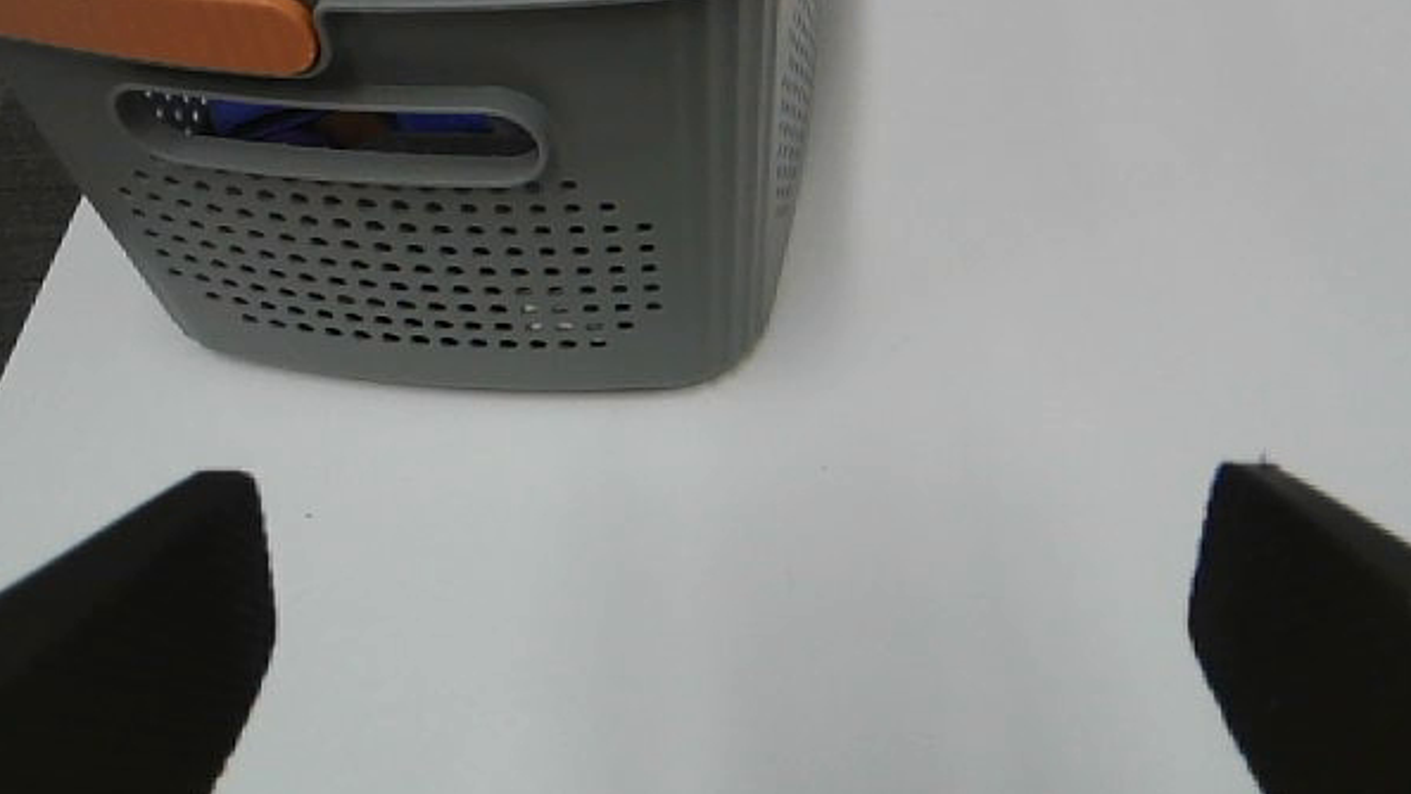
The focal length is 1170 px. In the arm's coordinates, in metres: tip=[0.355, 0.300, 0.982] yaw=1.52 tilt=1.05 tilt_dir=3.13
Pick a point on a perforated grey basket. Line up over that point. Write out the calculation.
Perforated grey basket: pixel (457, 272)
Going straight down, the gripper lands: below the picture
Gap right in the picture ≈ -0.096 m
Gap up in the picture ≈ 0.179 m
Picture right, in the arm's axes = (cos(yaw), sin(yaw)) = (cos(1.52), sin(1.52)) = (0.051, 0.999)
Picture up, in the arm's axes = (-sin(yaw), cos(yaw)) = (-0.999, 0.051)
Move = gap right * picture right + gap up * picture up = -0.096 * (0.051, 0.999) + 0.179 * (-0.999, 0.051) = (-0.184, -0.087) m
Target = tip + move = (0.355, 0.300) + (-0.184, -0.087) = (0.171, 0.213) m
Length of the move = sqrt((-0.184)^2 + (-0.087)^2) = 0.204 m
Already lined up (within 0.02 m)? 0.204 >= 0.02, so no
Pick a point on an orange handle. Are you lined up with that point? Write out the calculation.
Orange handle: pixel (146, 20)
Going straight down, the gripper lands: below the picture
Gap right in the picture ≈ -0.149 m
Gap up in the picture ≈ 0.177 m
Picture right, in the arm's axes = (cos(yaw), sin(yaw)) = (cos(1.52), sin(1.52)) = (0.051, 0.999)
Picture up, in the arm's axes = (-sin(yaw), cos(yaw)) = (-0.999, 0.051)
Move = gap right * picture right + gap up * picture up = -0.149 * (0.051, 0.999) + 0.177 * (-0.999, 0.051) = (-0.184, -0.140) m
Target = tip + move = (0.355, 0.300) + (-0.184, -0.140) = (0.171, 0.160) m
Length of the move = sqrt((-0.184)^2 + (-0.140)^2) = 0.231 m
Lined up (within 0.02 m)? 0.231 >= 0.02, so no
